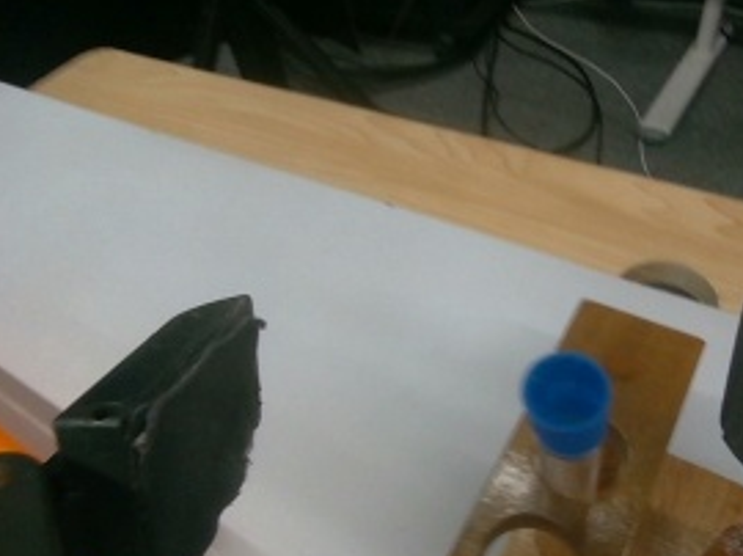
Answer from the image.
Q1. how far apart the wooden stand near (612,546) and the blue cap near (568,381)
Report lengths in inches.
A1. It comes to 1.7in.

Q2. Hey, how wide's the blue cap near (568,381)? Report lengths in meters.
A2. Around 0.015m across.

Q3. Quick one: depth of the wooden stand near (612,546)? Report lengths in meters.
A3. Estimated at 0.129m.

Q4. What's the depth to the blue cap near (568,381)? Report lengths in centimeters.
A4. It's 11.1cm away.

